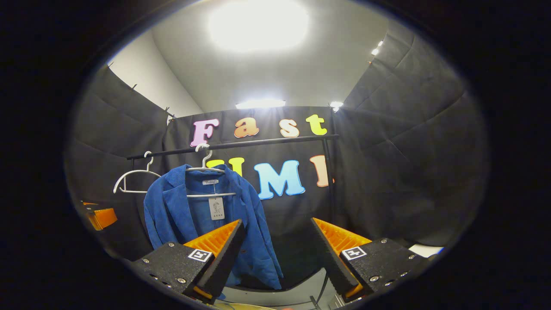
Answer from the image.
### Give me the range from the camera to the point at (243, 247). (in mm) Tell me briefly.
The point at (243, 247) lies at roughly 398 millimetres from the camera.

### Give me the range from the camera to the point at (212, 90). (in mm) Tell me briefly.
The point at (212, 90) lies at roughly 2265 millimetres from the camera.

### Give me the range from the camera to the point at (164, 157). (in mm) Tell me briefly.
The point at (164, 157) lies at roughly 1008 millimetres from the camera.

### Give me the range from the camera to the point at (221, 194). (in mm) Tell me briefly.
The point at (221, 194) lies at roughly 423 millimetres from the camera.

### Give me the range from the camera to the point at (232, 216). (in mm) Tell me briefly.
The point at (232, 216) lies at roughly 416 millimetres from the camera.

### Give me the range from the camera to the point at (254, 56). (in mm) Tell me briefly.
The point at (254, 56) lies at roughly 1568 millimetres from the camera.

